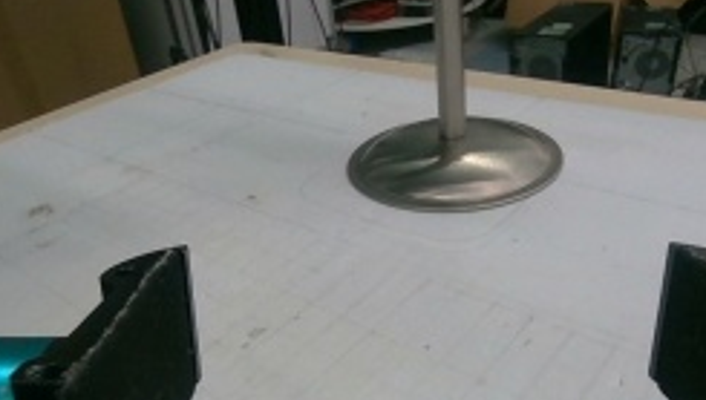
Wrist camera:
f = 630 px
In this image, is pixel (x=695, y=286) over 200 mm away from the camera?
no
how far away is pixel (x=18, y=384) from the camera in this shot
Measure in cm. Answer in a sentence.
Pixel (x=18, y=384) sits 6.3 cm from the camera.
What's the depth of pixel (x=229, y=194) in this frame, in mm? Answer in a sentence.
Looking through the camera, pixel (x=229, y=194) is about 440 mm away.
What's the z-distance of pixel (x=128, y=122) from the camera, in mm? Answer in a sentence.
From the lens, pixel (x=128, y=122) is about 600 mm away.
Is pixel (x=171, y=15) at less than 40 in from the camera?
no
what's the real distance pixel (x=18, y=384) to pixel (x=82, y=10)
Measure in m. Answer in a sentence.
The distance separating pixel (x=18, y=384) and pixel (x=82, y=10) is roughly 2.044 m.
